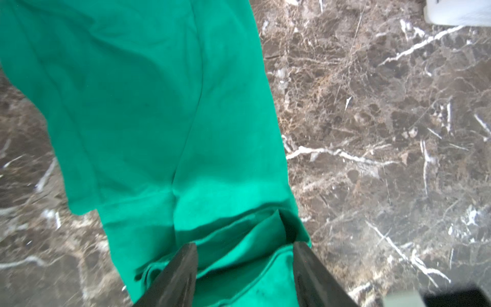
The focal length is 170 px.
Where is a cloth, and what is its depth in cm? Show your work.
Position in the image: (144, 80)
Endpoints: (63, 174), (277, 120)
Span in the image = sqrt((277 - 63)^2 + (174 - 120)^2) = 221 px
Actual span: about 20.2 cm
Distance from the camera = focal length * actual span / span in the image = 170 * 20.2 / 221 = 15.5 cm
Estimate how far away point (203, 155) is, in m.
0.171
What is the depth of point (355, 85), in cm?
21.3
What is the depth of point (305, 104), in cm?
19.8
